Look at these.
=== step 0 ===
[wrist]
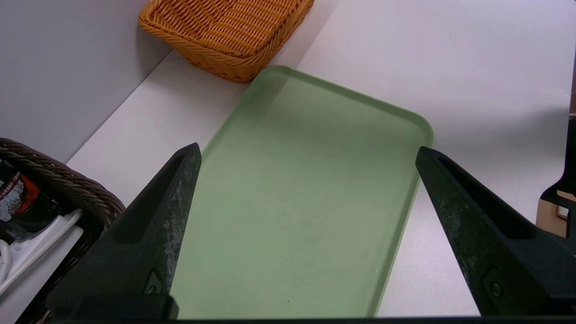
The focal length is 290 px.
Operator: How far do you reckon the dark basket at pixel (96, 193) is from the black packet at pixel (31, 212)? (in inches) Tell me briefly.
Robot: Best guess: 3.0 inches.
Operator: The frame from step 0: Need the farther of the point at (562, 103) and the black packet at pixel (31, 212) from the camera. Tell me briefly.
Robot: Probably the point at (562, 103).
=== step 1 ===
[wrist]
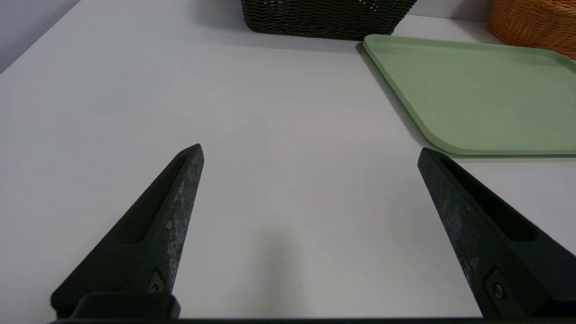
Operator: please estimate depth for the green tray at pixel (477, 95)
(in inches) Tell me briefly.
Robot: Maybe 14.8 inches.
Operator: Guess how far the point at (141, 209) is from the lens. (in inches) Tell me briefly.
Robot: Approximately 3.3 inches.
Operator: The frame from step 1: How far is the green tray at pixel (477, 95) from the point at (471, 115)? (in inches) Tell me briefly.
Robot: Best guess: 2.3 inches.
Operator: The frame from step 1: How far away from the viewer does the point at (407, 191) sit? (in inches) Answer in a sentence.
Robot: I'd estimate 9.6 inches.
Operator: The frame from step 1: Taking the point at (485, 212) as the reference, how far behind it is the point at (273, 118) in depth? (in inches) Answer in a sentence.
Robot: It's 8.2 inches farther away.
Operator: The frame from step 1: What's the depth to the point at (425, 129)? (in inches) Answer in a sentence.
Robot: I'd say 11.6 inches.
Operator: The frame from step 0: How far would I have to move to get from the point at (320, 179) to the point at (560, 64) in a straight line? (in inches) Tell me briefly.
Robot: Around 16.9 inches, point to point.
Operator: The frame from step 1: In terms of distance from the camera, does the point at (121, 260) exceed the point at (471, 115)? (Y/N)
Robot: N
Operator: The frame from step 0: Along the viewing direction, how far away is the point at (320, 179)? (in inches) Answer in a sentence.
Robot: It's 14.7 inches away.
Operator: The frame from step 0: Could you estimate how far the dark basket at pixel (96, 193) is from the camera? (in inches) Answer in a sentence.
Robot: The camera is 10.4 inches from the dark basket at pixel (96, 193).
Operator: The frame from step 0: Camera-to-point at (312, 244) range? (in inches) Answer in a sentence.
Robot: It's roughly 13.2 inches from the lens.
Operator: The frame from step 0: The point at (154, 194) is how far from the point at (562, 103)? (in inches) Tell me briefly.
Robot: Around 21.9 inches, point to point.
